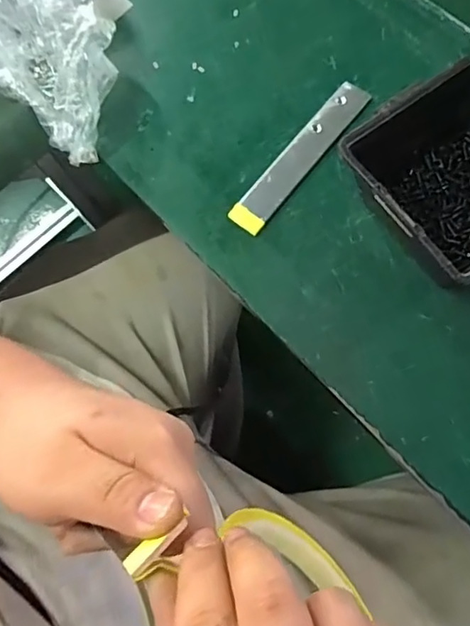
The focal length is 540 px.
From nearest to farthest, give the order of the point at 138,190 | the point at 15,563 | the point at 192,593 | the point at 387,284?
the point at 192,593, the point at 15,563, the point at 387,284, the point at 138,190

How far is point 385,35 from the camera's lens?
42.2 cm

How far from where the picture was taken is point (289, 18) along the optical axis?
1.427 ft

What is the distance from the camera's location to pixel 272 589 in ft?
0.57

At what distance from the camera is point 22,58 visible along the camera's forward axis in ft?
1.42

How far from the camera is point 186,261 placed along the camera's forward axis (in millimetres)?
581

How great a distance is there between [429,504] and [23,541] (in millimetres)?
374

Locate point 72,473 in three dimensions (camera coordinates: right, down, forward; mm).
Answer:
(-62, 60, 218)

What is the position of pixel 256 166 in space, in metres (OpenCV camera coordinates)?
(0.018, -0.114, 0.401)

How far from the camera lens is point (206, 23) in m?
0.44

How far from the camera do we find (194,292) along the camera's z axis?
0.58 m

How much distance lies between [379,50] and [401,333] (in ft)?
0.78

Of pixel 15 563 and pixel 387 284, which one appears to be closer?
pixel 15 563

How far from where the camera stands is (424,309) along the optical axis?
0.36m

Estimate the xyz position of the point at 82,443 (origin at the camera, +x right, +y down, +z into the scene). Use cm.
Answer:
(-6.1, 5.1, 22.9)

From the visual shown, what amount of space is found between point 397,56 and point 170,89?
18.7 cm

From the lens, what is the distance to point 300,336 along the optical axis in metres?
0.36

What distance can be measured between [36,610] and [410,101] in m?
0.35

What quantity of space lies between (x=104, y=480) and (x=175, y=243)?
387mm

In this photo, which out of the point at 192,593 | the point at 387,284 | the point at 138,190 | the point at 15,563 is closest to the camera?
the point at 192,593

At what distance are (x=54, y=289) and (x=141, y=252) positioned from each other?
0.309ft

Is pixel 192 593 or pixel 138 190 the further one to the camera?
pixel 138 190
